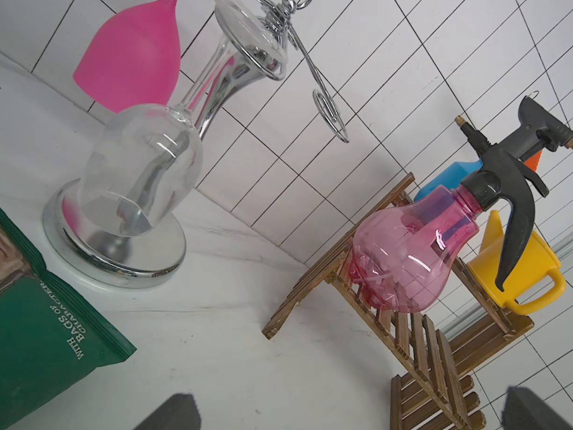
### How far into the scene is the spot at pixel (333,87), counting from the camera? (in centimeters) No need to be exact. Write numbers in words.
Fifty-four centimetres.

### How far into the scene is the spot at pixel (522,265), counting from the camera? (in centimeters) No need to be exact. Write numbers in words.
Forty-five centimetres.

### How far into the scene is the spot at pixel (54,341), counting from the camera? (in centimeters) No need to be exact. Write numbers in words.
Twenty-five centimetres.

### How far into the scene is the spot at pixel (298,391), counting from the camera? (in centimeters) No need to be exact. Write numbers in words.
Forty-four centimetres.

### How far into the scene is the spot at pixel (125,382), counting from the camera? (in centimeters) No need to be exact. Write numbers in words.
Thirty-one centimetres.

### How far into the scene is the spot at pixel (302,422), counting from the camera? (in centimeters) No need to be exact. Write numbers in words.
Forty-one centimetres.

